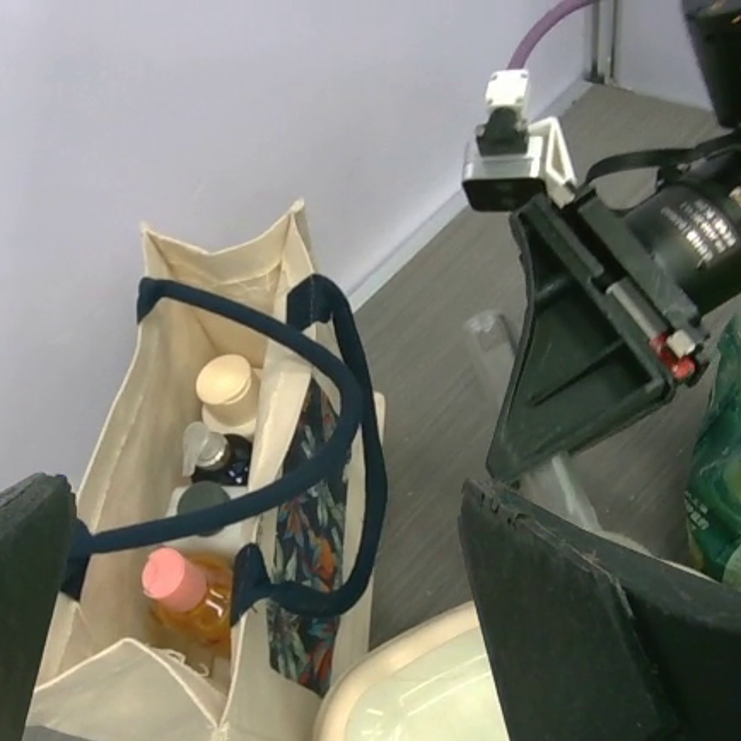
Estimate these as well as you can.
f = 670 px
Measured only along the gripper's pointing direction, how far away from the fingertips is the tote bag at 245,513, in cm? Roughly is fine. 9
